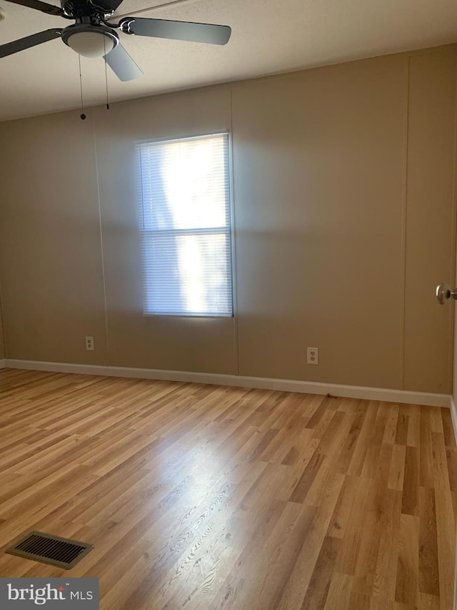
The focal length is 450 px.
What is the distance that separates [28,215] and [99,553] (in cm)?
387

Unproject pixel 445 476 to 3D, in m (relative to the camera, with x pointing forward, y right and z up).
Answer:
(2.32, 1.11, -0.87)

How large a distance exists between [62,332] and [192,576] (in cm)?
357

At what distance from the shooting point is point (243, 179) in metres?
3.79

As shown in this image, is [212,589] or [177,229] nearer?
[212,589]

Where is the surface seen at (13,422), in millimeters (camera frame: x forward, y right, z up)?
(3299, -1564, -851)

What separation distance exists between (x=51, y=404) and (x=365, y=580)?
9.38ft

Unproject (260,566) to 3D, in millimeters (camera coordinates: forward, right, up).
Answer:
(1685, 118, -969)

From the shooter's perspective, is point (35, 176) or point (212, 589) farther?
point (35, 176)

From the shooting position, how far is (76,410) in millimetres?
3520

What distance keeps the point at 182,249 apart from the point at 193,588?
2883mm

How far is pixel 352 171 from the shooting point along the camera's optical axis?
3.46 metres

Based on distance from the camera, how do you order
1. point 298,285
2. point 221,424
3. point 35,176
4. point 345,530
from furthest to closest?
point 35,176, point 298,285, point 221,424, point 345,530

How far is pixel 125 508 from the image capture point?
210 centimetres

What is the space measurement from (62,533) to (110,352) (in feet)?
8.85

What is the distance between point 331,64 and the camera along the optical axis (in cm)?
343

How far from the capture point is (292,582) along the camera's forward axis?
63.1 inches

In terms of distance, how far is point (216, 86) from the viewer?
12.5ft

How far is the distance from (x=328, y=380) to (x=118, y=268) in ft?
7.27

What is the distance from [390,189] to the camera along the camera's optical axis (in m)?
3.36

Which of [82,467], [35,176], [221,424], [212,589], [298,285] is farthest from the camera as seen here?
[35,176]

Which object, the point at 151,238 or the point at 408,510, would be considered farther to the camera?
the point at 151,238

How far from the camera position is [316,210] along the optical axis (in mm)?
3598
